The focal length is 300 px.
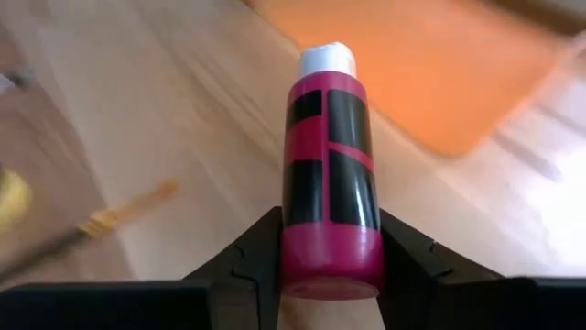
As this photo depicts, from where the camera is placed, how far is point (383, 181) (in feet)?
0.471

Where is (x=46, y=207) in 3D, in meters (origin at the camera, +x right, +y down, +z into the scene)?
(-0.112, 0.019, 0.130)

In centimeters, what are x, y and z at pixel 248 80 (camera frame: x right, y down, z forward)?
(-3.2, -5.3, 18.7)

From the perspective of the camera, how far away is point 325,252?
73 millimetres

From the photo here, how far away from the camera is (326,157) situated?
8.9 cm

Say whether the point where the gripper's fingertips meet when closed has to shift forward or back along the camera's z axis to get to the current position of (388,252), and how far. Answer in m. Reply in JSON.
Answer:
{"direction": "back", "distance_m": 0.032}

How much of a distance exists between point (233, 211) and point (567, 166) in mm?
170

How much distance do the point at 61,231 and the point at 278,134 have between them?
0.348 feet

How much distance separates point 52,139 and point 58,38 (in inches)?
4.12

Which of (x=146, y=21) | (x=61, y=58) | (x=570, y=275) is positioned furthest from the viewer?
(x=146, y=21)

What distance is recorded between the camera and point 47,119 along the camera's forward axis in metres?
0.162

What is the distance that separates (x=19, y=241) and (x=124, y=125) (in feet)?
0.228

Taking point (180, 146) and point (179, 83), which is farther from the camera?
point (179, 83)

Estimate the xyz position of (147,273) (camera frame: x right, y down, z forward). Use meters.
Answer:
(-0.059, 0.042, 0.115)

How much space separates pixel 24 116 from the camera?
0.163 m

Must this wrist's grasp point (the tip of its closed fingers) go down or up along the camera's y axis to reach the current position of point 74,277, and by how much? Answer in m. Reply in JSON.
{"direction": "down", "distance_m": 0.025}

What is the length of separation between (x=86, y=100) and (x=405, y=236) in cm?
18.8

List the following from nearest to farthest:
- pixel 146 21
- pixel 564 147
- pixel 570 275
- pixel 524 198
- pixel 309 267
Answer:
pixel 309 267, pixel 570 275, pixel 524 198, pixel 564 147, pixel 146 21

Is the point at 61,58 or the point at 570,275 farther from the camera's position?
the point at 61,58

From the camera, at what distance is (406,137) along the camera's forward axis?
0.160m

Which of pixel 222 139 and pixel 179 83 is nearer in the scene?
pixel 222 139

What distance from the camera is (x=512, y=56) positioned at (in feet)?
0.686

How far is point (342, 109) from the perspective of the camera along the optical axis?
101 millimetres

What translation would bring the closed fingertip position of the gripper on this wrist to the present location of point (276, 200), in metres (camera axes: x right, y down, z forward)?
(-0.021, -0.002, 0.027)

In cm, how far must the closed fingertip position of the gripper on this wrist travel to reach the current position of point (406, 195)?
5.0

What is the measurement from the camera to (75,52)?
20.1cm

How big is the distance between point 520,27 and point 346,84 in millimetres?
212
